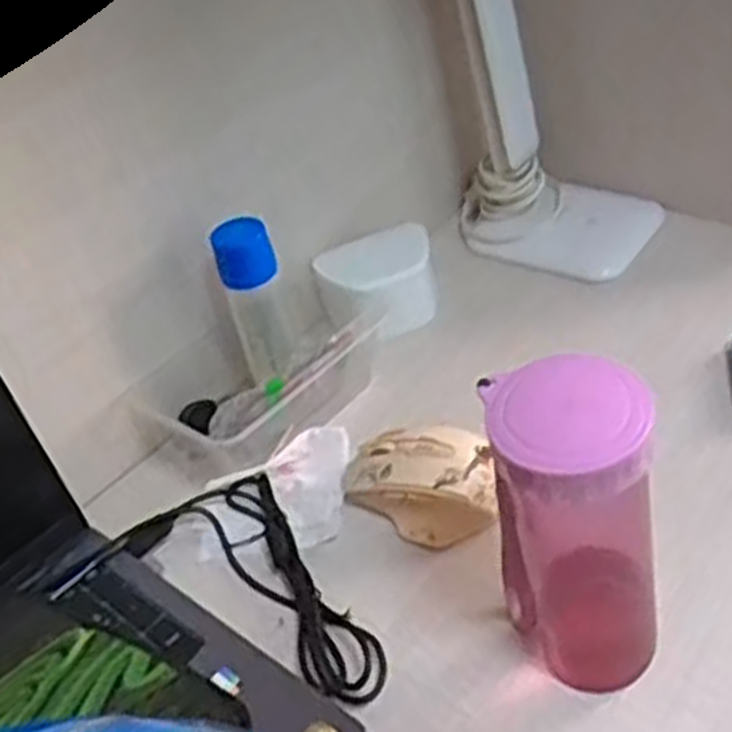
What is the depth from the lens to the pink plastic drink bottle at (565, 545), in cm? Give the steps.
Edges: (558, 354), (605, 694)
Actual size parallel to the image plane ≈ 16.3 cm
Size in pixels = √((605 - 558)² + (694 - 354)²) = 343 px
Focal length ≈ 940 px
Depth = focal length × actual size / size in pixels = 940 × 16.3 / 343 = 44.7 cm
